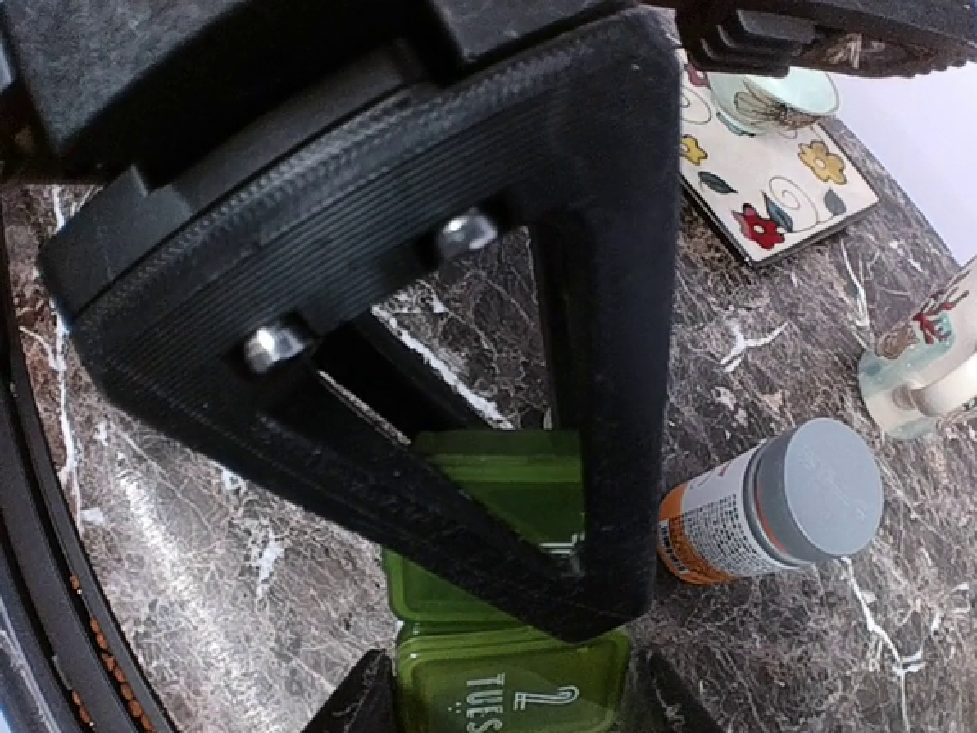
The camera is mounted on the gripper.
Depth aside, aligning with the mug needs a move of 9.8 inches to the right and 0.3 inches up.
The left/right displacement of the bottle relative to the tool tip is 3.5 inches to the right.
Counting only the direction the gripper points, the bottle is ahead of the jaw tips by 3.2 inches.
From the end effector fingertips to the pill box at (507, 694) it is 0.2 inches.
